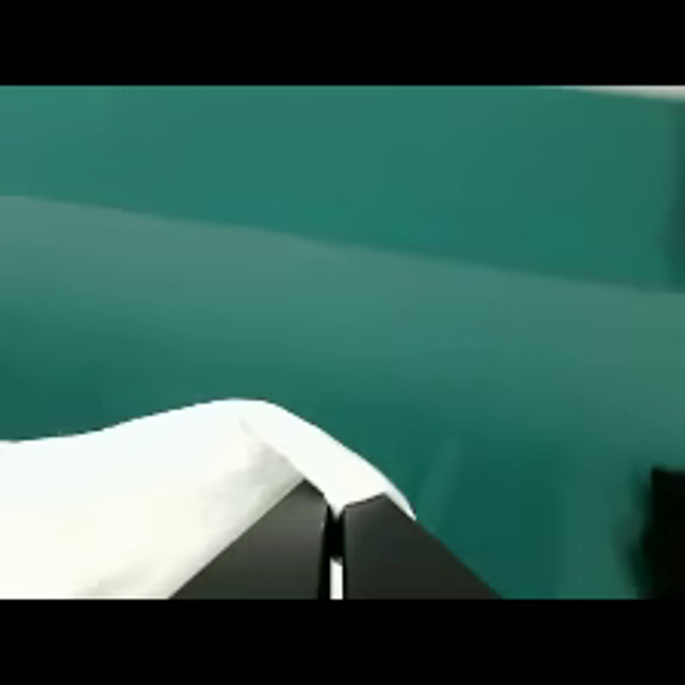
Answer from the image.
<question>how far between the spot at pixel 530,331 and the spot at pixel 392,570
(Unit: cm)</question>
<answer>61.3 centimeters</answer>
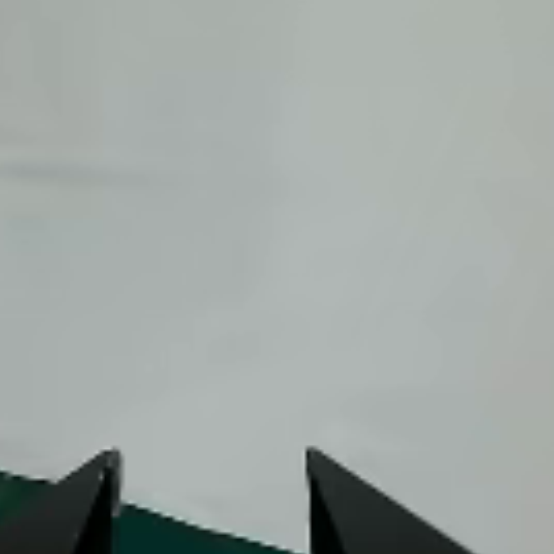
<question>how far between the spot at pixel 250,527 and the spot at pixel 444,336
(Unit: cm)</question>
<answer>12.2 centimeters</answer>
